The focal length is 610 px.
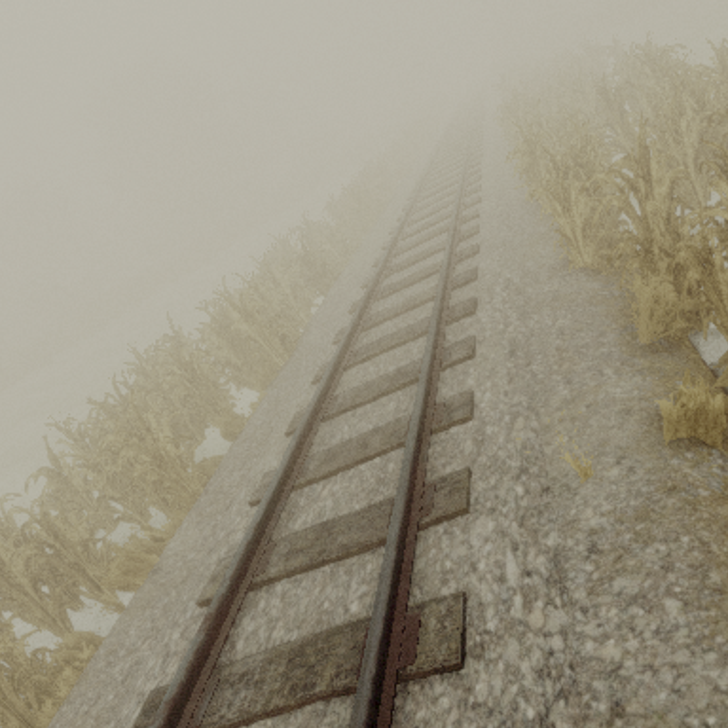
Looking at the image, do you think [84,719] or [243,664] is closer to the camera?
[243,664]

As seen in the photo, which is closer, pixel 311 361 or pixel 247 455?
pixel 247 455

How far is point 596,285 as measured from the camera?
6994 mm

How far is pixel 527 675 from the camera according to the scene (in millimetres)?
3164

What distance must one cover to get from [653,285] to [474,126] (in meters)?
22.9

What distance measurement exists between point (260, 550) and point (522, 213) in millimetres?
8047

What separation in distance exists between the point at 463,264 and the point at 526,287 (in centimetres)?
197

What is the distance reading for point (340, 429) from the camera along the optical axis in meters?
6.85

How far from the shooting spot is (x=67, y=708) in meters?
5.56

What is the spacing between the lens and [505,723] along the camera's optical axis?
9.83 feet

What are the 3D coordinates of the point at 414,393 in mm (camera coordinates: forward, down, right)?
(6597, 300, 577)

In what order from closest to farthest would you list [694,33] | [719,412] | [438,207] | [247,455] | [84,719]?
[719,412]
[84,719]
[247,455]
[438,207]
[694,33]

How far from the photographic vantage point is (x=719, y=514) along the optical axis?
11.5 feet

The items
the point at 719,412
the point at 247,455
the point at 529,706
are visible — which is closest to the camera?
the point at 529,706

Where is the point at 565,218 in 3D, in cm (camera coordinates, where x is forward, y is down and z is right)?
(734, -185, 258)

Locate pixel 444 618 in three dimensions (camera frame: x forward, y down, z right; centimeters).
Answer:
(366, 150, 50)

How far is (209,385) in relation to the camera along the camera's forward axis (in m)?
10.5

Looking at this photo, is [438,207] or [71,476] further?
[438,207]

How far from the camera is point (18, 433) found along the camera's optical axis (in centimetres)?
2620

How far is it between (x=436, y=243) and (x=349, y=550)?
7.84 metres

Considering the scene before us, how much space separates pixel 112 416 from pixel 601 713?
28.4 ft

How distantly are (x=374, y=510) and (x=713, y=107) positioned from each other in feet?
25.6
